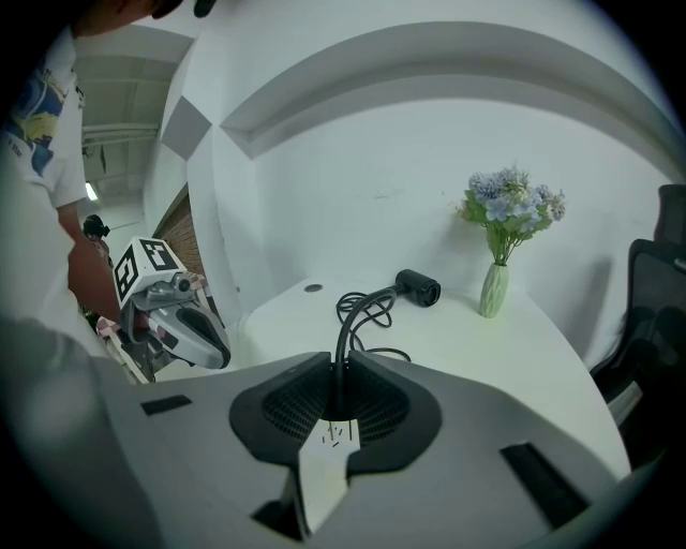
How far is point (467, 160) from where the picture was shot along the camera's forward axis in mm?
333

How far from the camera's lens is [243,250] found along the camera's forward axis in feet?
2.288

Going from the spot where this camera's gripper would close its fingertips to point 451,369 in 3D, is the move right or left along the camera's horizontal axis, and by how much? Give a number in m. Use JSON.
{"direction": "right", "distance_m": 0.189}

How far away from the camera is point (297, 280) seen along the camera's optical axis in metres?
0.744

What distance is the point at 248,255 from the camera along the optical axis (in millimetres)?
718

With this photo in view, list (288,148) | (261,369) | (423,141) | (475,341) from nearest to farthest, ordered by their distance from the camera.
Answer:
(261,369) → (475,341) → (423,141) → (288,148)

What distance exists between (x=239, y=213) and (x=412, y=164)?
28.65 inches

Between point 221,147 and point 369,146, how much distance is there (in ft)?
2.147

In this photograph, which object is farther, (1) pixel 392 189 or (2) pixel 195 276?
(2) pixel 195 276

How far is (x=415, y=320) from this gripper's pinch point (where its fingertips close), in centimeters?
31.5

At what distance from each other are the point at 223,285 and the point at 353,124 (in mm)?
929

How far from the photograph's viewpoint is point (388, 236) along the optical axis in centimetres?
50.3

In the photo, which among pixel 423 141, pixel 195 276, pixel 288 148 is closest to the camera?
pixel 423 141

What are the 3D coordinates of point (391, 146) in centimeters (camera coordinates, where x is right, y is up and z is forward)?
(15.1, 38.4, 40.9)

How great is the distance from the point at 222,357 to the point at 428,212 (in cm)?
55.4

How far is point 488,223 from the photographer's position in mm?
269

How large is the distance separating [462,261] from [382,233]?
0.265 m

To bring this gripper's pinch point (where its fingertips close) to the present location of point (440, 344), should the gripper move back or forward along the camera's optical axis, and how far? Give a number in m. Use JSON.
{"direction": "forward", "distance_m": 0.166}

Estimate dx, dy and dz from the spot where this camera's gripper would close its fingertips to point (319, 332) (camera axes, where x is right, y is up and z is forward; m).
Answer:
(-0.043, -0.084, 0.245)

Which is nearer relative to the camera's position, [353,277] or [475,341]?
[475,341]

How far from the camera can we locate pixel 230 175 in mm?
589

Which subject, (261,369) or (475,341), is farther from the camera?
(475,341)

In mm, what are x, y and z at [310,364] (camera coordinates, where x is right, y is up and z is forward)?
(-20, -57, 92)

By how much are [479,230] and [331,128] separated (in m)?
0.586

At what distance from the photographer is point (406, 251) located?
492 mm

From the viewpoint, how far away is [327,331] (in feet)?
1.159

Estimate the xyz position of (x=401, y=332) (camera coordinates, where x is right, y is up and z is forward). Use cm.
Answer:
(12.7, -13.0, 32.4)
